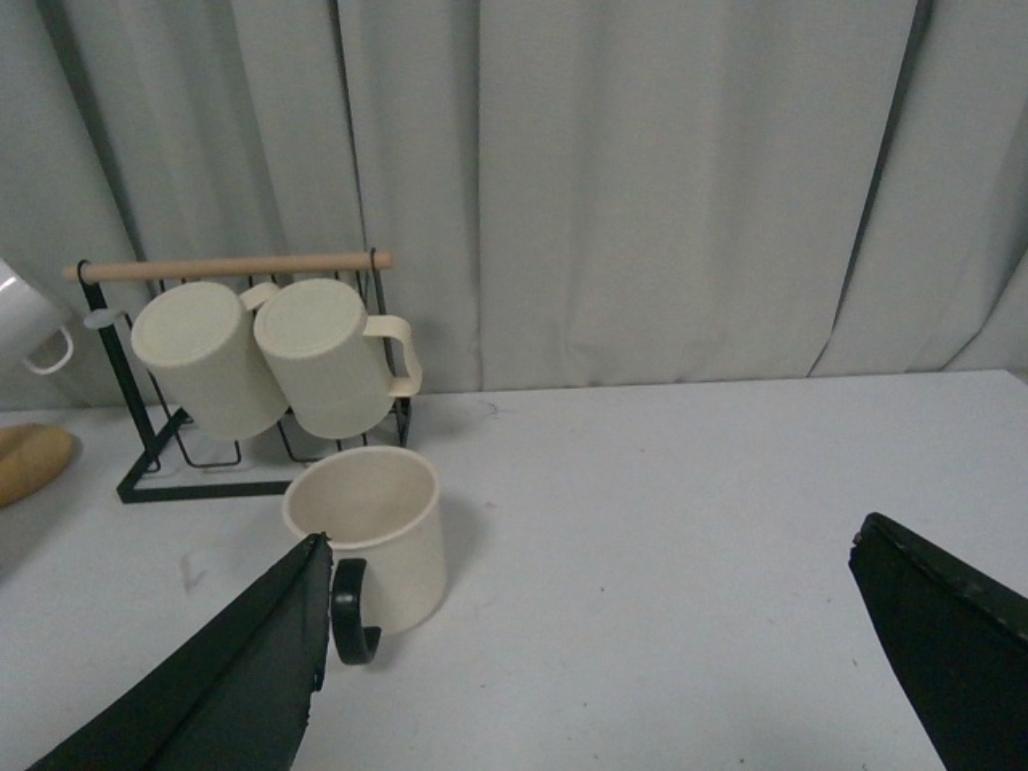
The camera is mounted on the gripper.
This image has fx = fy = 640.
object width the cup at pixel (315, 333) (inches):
3.7
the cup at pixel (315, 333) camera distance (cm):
42.6
